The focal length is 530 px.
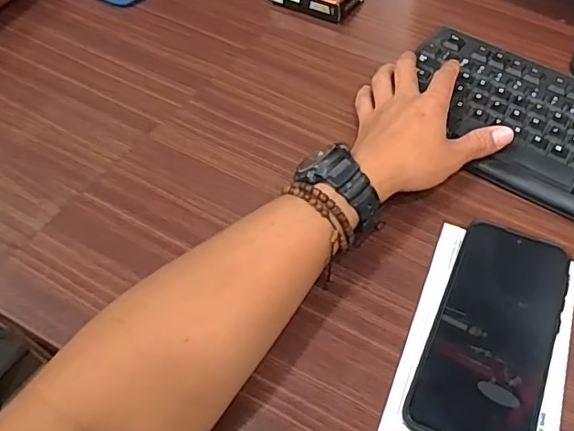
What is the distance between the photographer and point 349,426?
33.3 cm

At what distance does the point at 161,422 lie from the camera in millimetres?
311

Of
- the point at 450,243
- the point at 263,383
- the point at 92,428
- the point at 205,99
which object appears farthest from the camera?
the point at 205,99

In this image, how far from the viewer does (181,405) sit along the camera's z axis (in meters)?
0.314

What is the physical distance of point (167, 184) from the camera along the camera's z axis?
46.4 centimetres

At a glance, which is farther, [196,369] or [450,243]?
[450,243]

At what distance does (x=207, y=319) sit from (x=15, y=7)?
47.2cm

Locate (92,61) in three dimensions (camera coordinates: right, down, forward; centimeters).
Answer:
(-17.7, -14.9, 55.2)

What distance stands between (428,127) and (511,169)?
0.087 meters

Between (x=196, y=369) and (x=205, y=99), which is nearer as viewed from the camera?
(x=196, y=369)

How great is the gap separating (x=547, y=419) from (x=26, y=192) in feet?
1.388

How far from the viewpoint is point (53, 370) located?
31.5cm

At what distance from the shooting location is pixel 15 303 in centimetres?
41.8

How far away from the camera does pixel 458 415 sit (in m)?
0.317

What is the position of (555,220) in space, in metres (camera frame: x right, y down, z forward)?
(0.219, 0.005, 0.397)

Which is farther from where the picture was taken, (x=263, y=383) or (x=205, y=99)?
(x=205, y=99)

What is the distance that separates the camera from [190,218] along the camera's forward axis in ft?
1.441

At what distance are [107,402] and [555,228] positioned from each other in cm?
32.5

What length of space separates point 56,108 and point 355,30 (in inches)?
11.95

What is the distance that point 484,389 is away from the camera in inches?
12.61

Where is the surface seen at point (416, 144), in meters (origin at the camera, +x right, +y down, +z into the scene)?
(0.100, -0.054, 0.389)

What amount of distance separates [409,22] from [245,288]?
0.402 metres

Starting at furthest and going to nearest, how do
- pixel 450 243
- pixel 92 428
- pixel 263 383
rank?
1. pixel 450 243
2. pixel 263 383
3. pixel 92 428
